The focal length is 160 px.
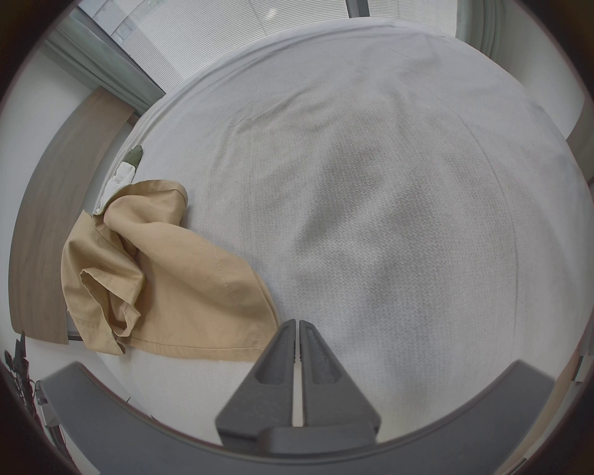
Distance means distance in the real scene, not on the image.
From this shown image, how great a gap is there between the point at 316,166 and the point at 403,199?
71 millimetres

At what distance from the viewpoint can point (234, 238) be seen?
0.133 m

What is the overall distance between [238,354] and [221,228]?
107 millimetres

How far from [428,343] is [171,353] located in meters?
0.223

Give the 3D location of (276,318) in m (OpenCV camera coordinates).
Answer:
(-0.012, 0.050, 0.094)

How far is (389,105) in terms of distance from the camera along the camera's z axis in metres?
0.119

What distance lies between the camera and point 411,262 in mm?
86

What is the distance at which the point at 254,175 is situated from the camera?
0.470 feet

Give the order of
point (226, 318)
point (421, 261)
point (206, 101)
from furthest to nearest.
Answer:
point (206, 101), point (226, 318), point (421, 261)

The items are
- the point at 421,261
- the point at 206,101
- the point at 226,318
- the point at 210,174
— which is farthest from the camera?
the point at 206,101

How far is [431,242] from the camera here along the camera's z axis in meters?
0.084

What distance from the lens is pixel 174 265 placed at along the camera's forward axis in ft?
0.303

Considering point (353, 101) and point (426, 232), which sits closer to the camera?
point (426, 232)

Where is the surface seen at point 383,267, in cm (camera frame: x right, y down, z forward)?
(5.4, 1.8, 9.1)

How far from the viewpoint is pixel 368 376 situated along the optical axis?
0.251ft

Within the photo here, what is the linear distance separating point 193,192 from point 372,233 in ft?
0.642

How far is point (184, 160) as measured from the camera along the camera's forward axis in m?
0.203

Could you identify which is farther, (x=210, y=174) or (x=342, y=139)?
(x=210, y=174)

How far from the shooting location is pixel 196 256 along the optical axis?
0.094 m

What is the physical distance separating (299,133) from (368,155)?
7.2 cm

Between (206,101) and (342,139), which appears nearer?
(342,139)

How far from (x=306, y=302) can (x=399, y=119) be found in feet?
0.575

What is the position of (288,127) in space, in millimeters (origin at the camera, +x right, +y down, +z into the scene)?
(-9, -115, 148)
